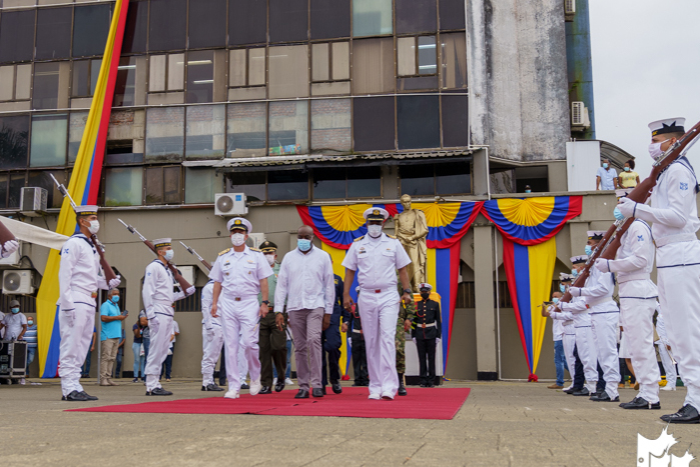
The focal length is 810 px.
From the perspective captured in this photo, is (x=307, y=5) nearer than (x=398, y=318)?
No

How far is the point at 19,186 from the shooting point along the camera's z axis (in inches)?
929

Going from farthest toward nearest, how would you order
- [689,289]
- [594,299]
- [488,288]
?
[488,288], [594,299], [689,289]

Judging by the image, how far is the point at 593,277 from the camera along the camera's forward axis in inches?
429

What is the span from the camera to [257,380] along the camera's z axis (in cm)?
972

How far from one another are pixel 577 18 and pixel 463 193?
26.7 feet

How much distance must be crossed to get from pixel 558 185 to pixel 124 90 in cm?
1307

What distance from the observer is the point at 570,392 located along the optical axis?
43.1 feet

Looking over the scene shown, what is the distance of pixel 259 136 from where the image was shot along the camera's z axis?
2304 centimetres

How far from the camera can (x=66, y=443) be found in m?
3.96

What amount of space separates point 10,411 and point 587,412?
5.08 meters

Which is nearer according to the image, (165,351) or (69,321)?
(69,321)

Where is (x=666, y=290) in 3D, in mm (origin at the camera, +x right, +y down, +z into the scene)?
(2412, 434, 6373)

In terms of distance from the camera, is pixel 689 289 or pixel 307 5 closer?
pixel 689 289

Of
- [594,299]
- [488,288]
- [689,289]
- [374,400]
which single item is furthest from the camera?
[488,288]

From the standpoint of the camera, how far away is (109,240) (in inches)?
911

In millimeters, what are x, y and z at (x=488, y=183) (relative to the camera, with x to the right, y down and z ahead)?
(3743, -1368, 22238)

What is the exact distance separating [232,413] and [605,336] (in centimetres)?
624

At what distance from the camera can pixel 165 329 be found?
1183cm

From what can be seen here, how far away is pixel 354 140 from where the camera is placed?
22616 mm

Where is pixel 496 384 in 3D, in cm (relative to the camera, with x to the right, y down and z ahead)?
(317, 329, 1793)

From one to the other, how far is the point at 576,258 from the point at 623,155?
1544 centimetres

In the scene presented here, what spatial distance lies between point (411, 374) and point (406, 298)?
662cm
